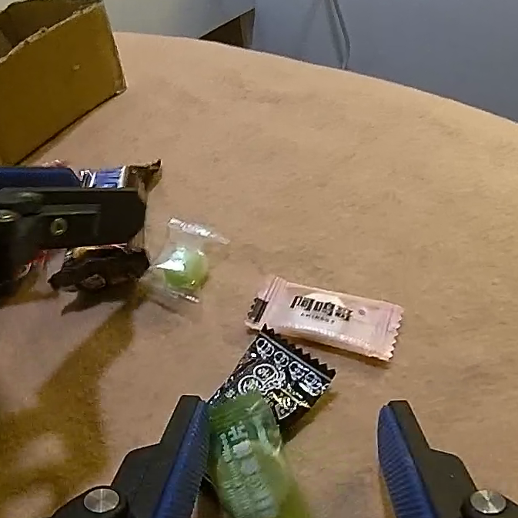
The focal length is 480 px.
### Check the length of the pink packet at x=325, y=317. (Unit: centimeters)
4.9 centimeters

### Find the depth of the green packet at x=259, y=482. (Unit: centimeters)
11.4 centimeters

### checking depth order, the tan cloth at x=517, y=205 or the black packet at x=279, y=382 nearer the camera?
The black packet

